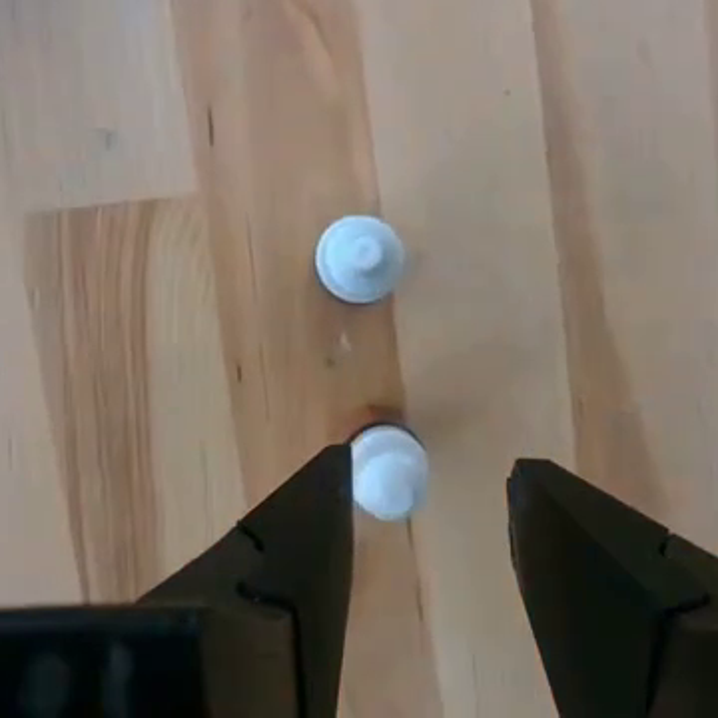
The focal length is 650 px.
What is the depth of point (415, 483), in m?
0.12
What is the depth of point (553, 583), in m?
0.09
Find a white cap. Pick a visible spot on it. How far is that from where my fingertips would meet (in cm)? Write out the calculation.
Where the fingertips would meet: pixel (440, 478), depth: about 11.0 cm
White cap: pixel (359, 258), depth: about 11.5 cm
Forward = object depth - fingertip depth = 11.5 - 11.0 = 0.5 cm
Right of the fingertips: about -1.4 cm
Down from the fingertips: about -3.8 cm
Total distance = sqrt(forward^2 + right^2 + down^2) = sqrt(0.5^2 + (-1.4)^2 + (-3.8)^2) = 4.1 cm
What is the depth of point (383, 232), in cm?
12.3
